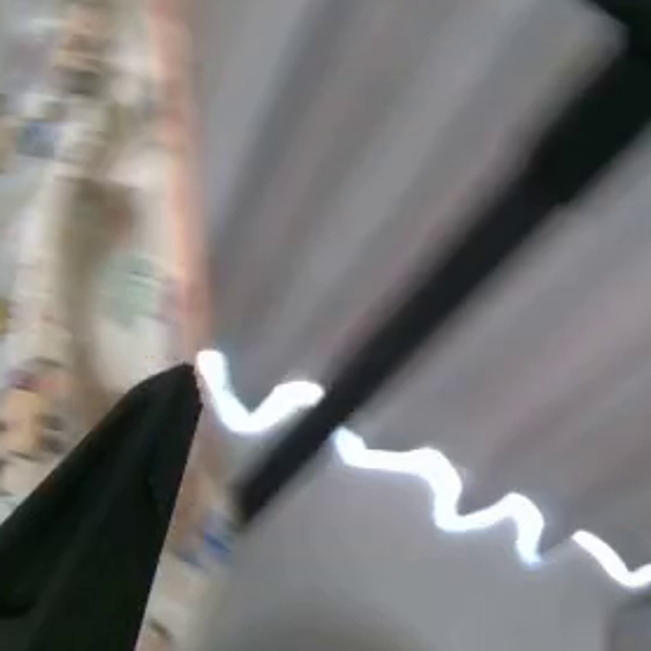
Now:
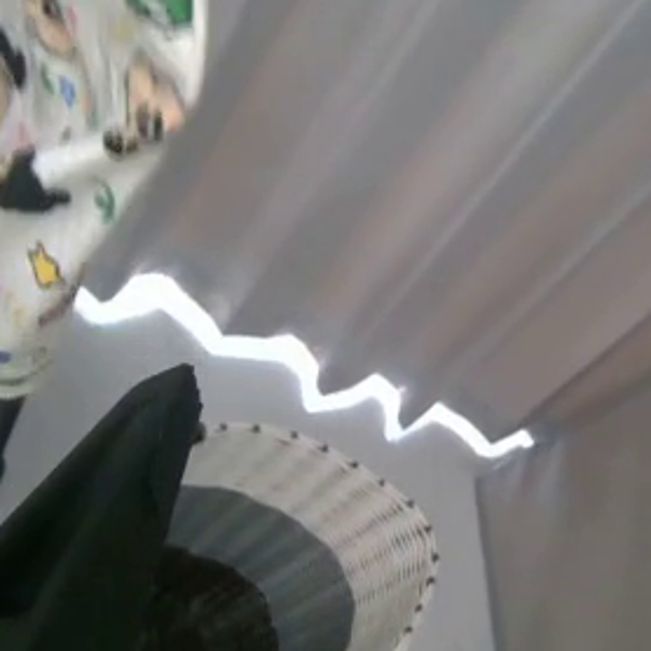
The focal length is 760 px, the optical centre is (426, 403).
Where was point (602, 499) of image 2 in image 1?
out of view
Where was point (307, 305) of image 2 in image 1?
[454, 425]
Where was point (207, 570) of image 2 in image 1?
out of view
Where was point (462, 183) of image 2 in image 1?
[638, 340]
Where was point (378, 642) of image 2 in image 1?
out of view
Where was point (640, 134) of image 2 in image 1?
out of view
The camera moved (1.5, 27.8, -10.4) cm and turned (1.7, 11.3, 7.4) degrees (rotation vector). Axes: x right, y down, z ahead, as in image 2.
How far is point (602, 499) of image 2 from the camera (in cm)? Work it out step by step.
Same point in image 1: out of view, so can't triangulate
Depth by eye ≈ 145.0 cm
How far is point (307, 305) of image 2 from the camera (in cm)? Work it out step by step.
Same point in image 1: (454, 425)
Lens distortion: small
With the camera's turn undone = (454, 425) rotated by (-1.7, -11.3, -7.4) degrees = (308, 454)
Shift in y = 454 - 305 = 149 px
Pixels from centre = 454 - 403 = 51 px
Depth = (focal length · move down - pixels from centre · move ahead) / shift = (760 · 27.8 - 51 · (-10.4)) / 149 = (21128 - (-530.4)) / 149 = 21658.4 / 149 = 145.4 cm
